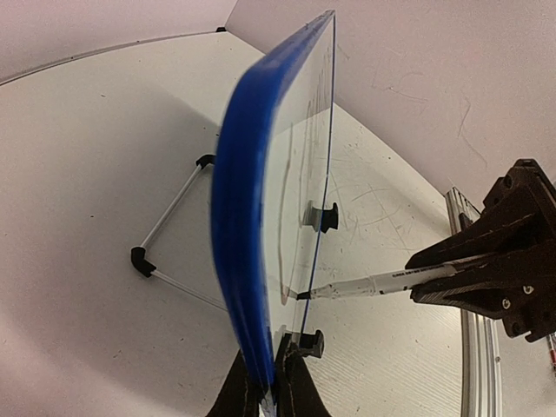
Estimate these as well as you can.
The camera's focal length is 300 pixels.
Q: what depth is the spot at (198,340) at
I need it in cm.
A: I'd say 20.3cm.
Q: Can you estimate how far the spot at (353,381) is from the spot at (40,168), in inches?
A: 14.0in
